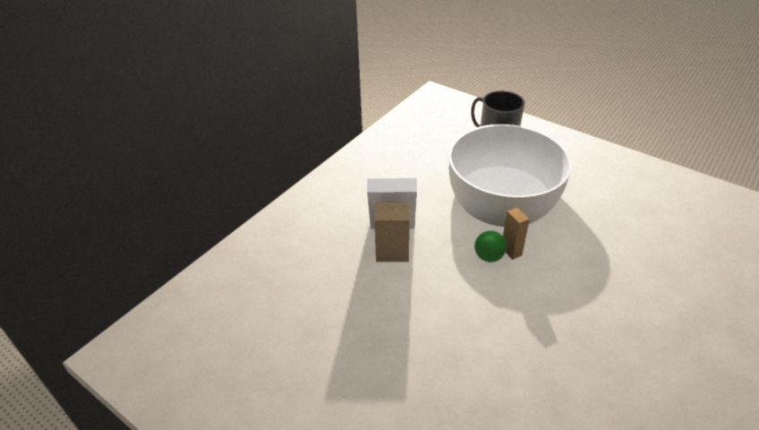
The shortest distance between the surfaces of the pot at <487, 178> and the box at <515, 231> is 2.2cm.
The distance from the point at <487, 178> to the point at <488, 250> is 25.0cm.
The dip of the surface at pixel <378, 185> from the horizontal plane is 21 degrees.
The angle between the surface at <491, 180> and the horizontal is 0 degrees.
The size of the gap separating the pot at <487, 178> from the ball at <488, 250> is 4.1cm.
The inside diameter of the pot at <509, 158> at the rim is 22.4cm.
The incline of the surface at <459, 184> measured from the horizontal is 87 degrees.
